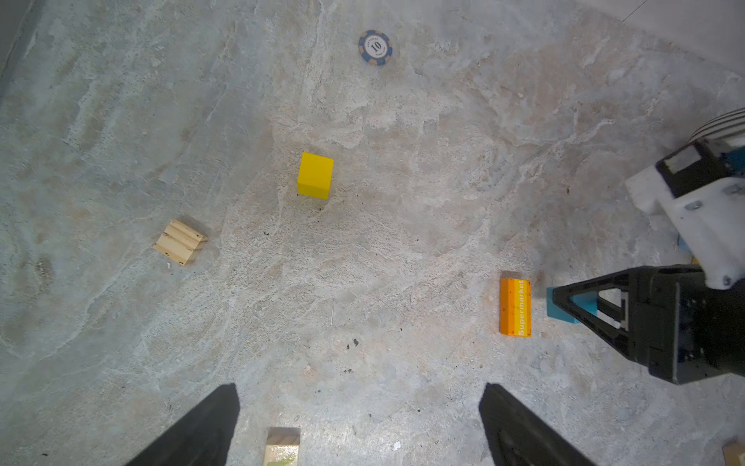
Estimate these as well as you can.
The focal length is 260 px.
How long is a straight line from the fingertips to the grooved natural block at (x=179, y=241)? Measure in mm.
The grooved natural block at (x=179, y=241) is 218 millimeters away.
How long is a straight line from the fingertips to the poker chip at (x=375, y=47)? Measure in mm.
The poker chip at (x=375, y=47) is 346 millimeters away.
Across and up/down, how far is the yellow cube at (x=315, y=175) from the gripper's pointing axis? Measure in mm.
In the gripper frame, pointing the fingers straight at the yellow cube at (x=315, y=175) calls for a shift of 39 millimeters to the left and 35 millimeters up.
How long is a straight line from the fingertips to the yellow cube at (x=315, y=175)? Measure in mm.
The yellow cube at (x=315, y=175) is 195 millimeters away.
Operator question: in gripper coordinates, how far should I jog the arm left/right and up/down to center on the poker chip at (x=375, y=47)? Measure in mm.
Aligning the claw with the poker chip at (x=375, y=47) in gripper coordinates takes 23 millimeters to the right and 148 millimeters up.
